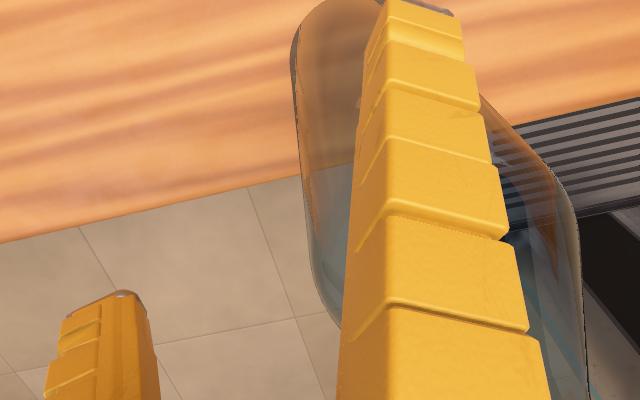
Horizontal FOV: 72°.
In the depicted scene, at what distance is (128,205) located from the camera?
0.27 metres

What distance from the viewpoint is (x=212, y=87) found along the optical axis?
9.44 inches

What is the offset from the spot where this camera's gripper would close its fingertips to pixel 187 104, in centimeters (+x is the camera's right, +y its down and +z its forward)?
(-7.3, -7.2, 10.4)

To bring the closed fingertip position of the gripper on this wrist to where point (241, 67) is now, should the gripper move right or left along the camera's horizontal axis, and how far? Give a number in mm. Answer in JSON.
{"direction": "left", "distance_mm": 42}

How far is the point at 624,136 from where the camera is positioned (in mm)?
753

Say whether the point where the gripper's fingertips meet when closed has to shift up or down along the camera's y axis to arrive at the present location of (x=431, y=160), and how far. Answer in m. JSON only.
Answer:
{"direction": "up", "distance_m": 0.025}

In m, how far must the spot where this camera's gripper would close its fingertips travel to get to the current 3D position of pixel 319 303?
1.14

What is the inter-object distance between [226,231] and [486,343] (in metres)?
1.12

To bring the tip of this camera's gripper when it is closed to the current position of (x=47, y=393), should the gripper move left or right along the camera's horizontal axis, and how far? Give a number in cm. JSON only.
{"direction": "left", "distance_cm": 6.6}

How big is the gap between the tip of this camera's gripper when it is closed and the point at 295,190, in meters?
0.94

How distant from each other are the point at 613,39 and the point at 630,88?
31 millimetres

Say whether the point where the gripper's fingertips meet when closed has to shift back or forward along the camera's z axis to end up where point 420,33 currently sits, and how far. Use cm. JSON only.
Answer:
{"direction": "back", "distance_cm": 5.5}

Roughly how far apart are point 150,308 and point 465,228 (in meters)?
1.33

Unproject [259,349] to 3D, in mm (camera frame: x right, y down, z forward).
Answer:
(-182, 449, 1334)

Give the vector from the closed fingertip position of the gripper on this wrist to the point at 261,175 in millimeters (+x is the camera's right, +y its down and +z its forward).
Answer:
(-35, -35, 125)

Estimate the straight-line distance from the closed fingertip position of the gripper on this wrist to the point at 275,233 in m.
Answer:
1.01

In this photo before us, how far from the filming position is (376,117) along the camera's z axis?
72mm

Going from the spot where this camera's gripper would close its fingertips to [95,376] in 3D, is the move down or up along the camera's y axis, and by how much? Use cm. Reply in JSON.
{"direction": "down", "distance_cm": 2.3}

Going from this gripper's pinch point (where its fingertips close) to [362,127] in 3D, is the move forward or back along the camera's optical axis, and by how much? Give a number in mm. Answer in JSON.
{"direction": "back", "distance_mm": 59}

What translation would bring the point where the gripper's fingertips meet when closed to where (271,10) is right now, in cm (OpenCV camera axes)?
(-2.4, -11.4, 8.2)
